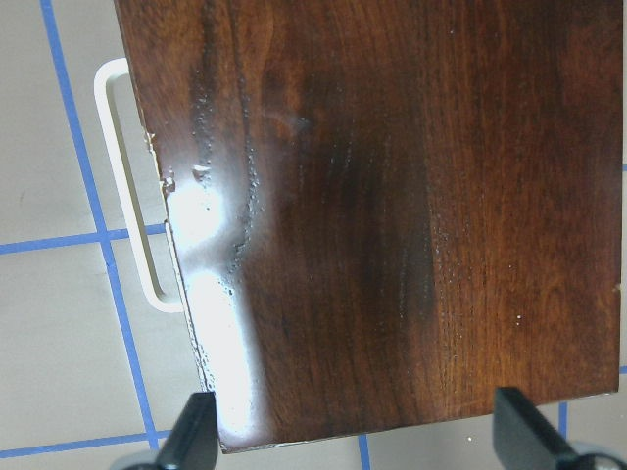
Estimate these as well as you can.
<question>Point (512, 298) — depth? Reply in plain English.</question>
<answer>It's 27.5 cm away.</answer>
<question>Which is nearer in depth, point (363, 409) or point (38, 212)? Reply in plain English.</question>
<answer>Point (363, 409), I think.</answer>
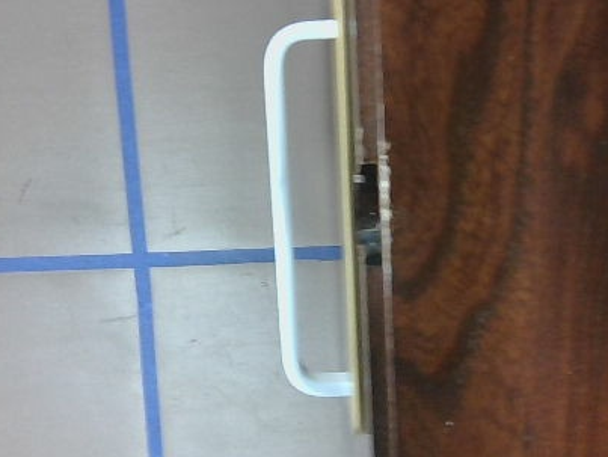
<question>Point (264, 386) — depth? Reply in plain English.</question>
<answer>It's 49.5 cm away.</answer>
<question>Which is nearer in depth, point (80, 439) or point (397, 260)? Reply in plain English.</question>
<answer>Point (397, 260), I think.</answer>
